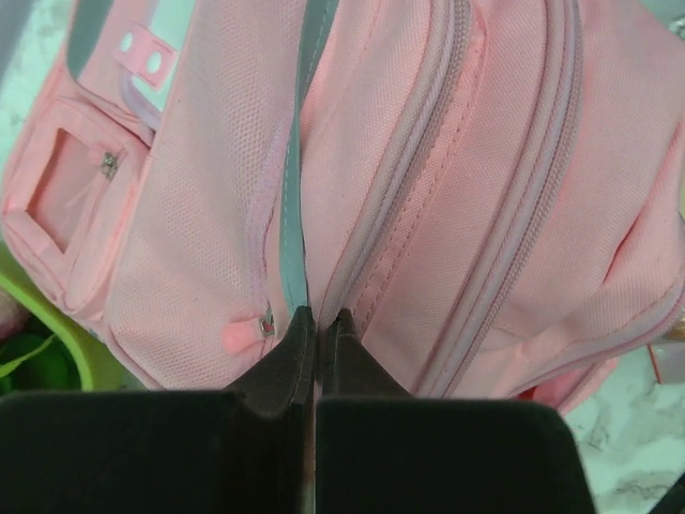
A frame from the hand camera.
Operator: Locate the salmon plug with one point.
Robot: Not in view
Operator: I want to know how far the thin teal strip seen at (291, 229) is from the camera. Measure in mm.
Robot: 133 mm
